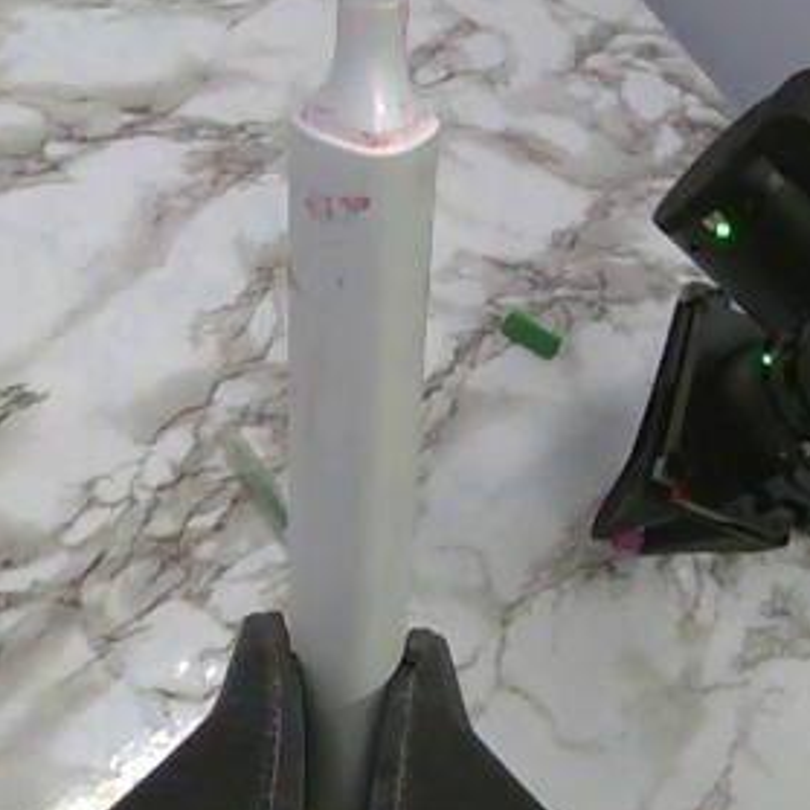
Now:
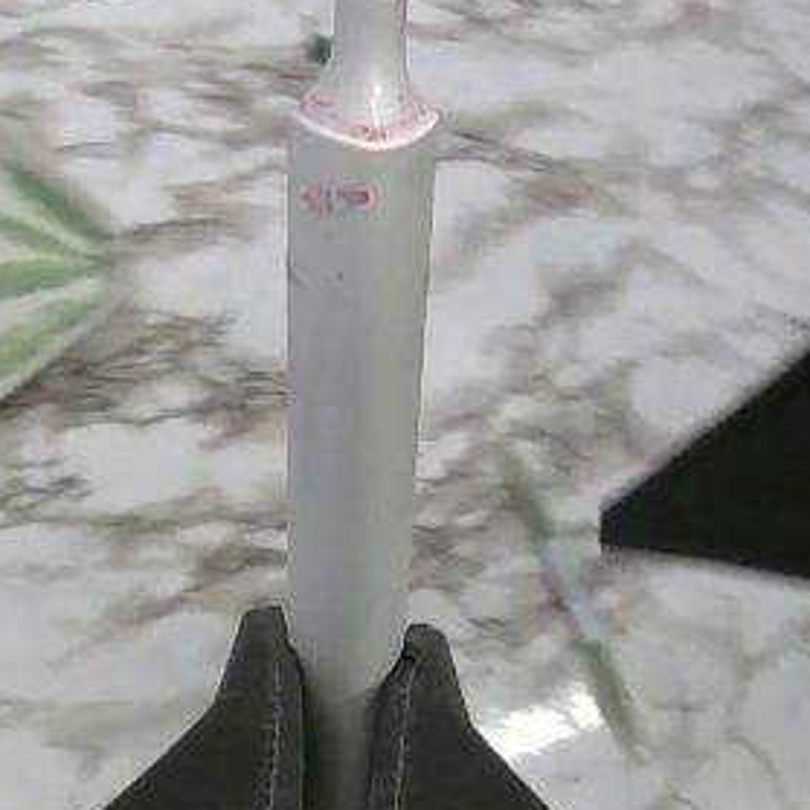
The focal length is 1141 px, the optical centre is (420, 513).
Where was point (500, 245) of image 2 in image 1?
[190, 223]
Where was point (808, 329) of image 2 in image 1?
[511, 267]
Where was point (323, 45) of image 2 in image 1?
out of view
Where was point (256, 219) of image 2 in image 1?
out of view
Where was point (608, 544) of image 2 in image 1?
hidden
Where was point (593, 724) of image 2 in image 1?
hidden
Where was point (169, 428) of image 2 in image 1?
out of view
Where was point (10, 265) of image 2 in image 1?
out of view
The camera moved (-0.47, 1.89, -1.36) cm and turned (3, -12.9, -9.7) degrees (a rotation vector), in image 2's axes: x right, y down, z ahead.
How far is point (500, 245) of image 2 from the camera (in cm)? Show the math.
In image 1: (190, 223)
Lens distortion: small
Without the rotation = (190, 223) rotated by (-3, 12.9, 9.7) degrees = (495, 277)
Disparity in y = 277 - 245 = 32 px
Pixels from centre = 277 - 513 = -236 px
Depth = (focal length * move down - pixels from centre * move ahead) / disparity = (1141 * 1.89 - (-236) * (-1.36)) / 32 = (2156.49 - 320.96) / 32 = 1835.53 / 32 = 57.4 cm
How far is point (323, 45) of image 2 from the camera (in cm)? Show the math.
In image 1: out of view, so can't triangulate
Depth ~ 59.2 cm
